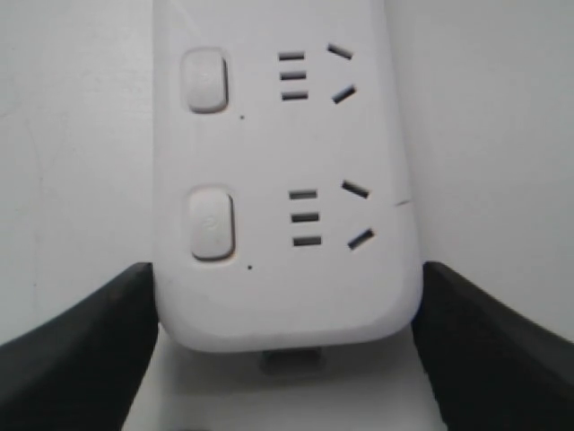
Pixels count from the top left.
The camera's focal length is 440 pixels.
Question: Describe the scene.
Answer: A white power strip with rounded corners lies on a pale surface, showing two sets of outlet slots and two white switches. Two dark gripper fingers reach in from the lower left and lower right, on either side of its near end.

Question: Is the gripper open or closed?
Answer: The gripper is open, with its two dark fingers apart on either side of the white object.

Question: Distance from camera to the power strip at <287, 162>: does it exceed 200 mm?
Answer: No.

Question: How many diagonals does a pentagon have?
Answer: A pentagon has five diagonals.

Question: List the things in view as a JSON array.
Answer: ["white power strip", "two white switches", "two sets of outlet slots", "two dark gripper fingers", "pale surface"]

